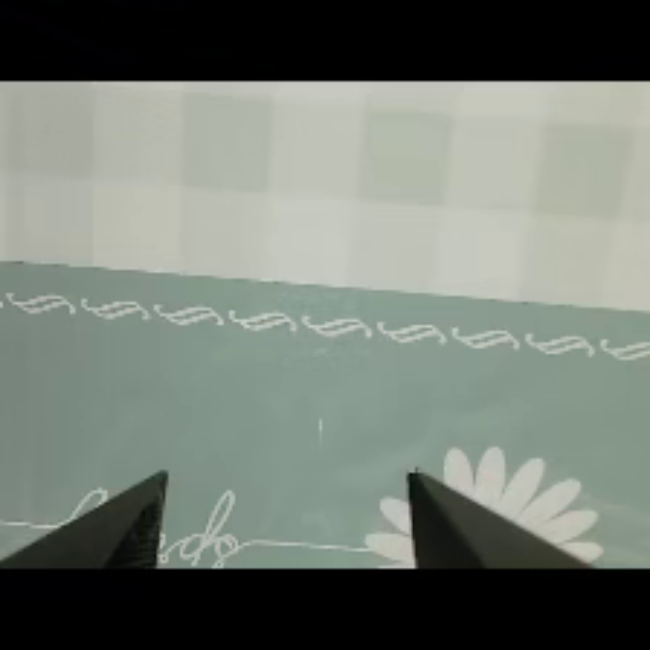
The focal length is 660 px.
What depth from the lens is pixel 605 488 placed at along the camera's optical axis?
0.336 metres

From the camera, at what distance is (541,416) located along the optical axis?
0.328 m

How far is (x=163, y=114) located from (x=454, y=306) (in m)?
0.159

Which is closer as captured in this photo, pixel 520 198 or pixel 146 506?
pixel 146 506

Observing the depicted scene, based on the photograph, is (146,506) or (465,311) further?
(465,311)

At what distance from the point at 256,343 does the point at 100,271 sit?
81 mm

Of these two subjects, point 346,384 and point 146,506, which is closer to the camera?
point 146,506

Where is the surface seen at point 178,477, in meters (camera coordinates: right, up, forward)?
(-0.053, -0.059, 0.338)

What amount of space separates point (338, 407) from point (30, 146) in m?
0.187

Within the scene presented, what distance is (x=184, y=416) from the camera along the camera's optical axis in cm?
33.0

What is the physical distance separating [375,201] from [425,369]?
0.275ft

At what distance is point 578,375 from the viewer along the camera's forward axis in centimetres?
32.3

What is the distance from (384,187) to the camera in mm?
303

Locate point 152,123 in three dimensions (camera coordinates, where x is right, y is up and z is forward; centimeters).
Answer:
(-5.8, 10.6, 29.7)

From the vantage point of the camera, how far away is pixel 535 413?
0.327 meters

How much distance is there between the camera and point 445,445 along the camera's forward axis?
0.332m

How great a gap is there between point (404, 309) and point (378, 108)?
0.091 metres

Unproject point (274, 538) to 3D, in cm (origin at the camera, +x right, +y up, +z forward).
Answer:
(-0.4, -9.1, 34.5)

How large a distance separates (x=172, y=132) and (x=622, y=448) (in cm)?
26.4

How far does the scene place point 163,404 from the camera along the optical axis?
12.95 inches

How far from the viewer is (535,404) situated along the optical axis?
0.327m
